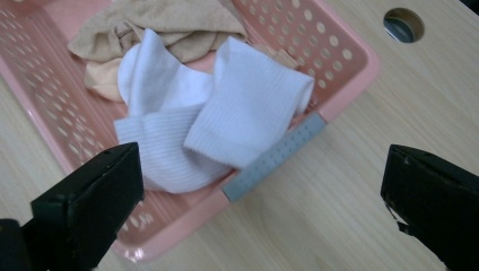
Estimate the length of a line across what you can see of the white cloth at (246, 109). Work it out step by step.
True span ≈ 9.4 cm
Edges: (222, 161), (270, 59)
Span in the image = sqrt((270 - 222)^2 + (161 - 59)^2) = 113 px
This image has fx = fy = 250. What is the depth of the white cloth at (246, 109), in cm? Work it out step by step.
Distance from the camera = focal length * true span / span in the image = 250 * 9.4 / 113 = 20.8 cm
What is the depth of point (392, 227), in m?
0.23
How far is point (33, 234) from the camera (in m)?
0.05
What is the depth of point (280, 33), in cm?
23.7
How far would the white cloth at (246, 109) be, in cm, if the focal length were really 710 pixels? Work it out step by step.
Distance from the camera = focal length * true span / span in the image = 710 * 9.4 / 113 = 59.1 cm
